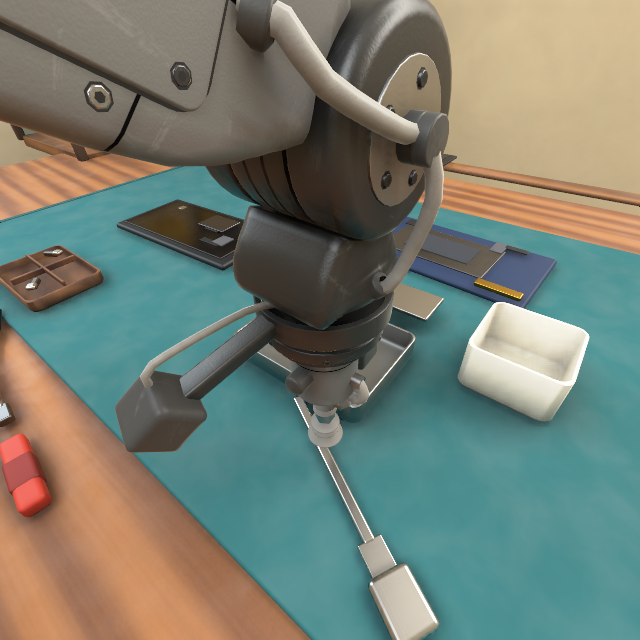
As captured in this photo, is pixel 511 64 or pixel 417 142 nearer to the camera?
pixel 417 142

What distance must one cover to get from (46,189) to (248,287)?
0.892 meters

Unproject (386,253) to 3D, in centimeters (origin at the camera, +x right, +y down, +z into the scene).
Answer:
(2.9, -2.9, 15.7)

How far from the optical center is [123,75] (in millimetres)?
58

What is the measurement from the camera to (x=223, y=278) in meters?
0.485

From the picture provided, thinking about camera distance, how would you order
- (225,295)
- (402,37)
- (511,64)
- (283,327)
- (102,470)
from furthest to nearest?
(511,64) → (225,295) → (102,470) → (283,327) → (402,37)

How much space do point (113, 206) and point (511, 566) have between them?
78.6 centimetres

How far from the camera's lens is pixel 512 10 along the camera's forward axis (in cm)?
123.0

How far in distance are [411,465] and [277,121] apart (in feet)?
0.849

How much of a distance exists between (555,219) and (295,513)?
0.629 m

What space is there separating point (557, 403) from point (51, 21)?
33.8 centimetres

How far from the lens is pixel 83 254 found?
547 millimetres

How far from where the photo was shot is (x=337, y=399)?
0.207m

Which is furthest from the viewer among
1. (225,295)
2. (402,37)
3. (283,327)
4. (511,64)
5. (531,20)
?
(511,64)

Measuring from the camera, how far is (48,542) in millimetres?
245

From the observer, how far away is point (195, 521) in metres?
0.254

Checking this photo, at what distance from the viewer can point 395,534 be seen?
0.782 ft

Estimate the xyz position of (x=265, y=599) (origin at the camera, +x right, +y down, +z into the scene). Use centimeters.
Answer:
(-3.3, 16.8, 21.8)

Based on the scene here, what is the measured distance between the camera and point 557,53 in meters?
1.216

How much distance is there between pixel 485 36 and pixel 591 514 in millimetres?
1625

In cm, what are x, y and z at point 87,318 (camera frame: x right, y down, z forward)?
(-27.3, -0.2, 42.5)

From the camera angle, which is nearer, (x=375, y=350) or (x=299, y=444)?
(x=375, y=350)

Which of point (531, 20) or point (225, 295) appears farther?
point (531, 20)
